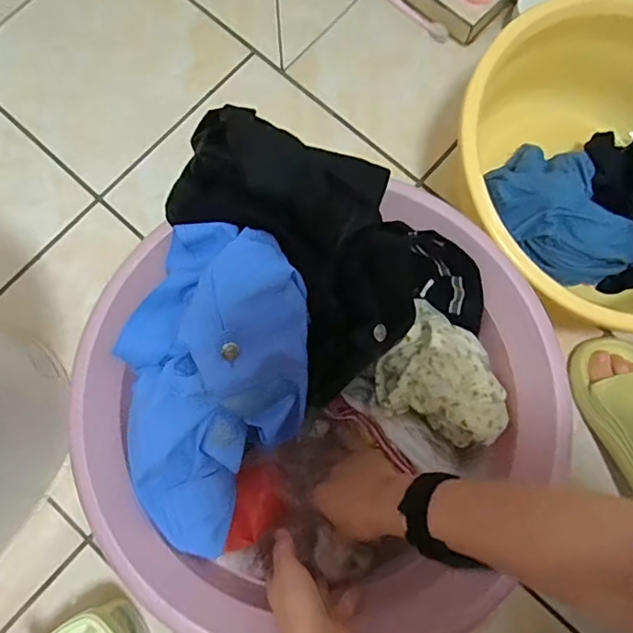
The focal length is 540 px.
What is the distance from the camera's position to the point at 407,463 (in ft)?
1.81

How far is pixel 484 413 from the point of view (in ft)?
1.66

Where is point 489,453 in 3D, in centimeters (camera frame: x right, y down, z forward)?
(17.6, 14.0, 55.3)

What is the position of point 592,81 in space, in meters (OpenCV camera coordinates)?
(0.353, -0.300, 0.701)

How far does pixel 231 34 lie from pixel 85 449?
61.3cm

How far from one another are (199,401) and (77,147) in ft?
1.57

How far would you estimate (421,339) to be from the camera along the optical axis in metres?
0.53

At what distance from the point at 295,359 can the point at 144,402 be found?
139mm

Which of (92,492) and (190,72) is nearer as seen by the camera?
(92,492)

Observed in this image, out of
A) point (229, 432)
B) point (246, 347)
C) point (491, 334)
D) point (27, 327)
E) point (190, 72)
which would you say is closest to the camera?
point (246, 347)

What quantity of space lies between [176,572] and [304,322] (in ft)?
0.81

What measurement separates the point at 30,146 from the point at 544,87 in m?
0.70

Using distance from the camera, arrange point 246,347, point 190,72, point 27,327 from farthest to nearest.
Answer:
1. point 190,72
2. point 27,327
3. point 246,347

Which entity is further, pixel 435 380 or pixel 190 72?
pixel 190 72

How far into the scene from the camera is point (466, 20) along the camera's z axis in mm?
759

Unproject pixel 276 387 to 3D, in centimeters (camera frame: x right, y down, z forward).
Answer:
(-3.4, 6.1, 46.4)

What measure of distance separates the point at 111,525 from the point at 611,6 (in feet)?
2.45

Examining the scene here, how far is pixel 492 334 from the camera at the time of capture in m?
0.56

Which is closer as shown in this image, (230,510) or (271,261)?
(271,261)

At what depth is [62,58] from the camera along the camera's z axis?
77.7 cm

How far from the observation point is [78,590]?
0.62 metres

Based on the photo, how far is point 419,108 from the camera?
757 mm

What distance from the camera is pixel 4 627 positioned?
60.7 cm
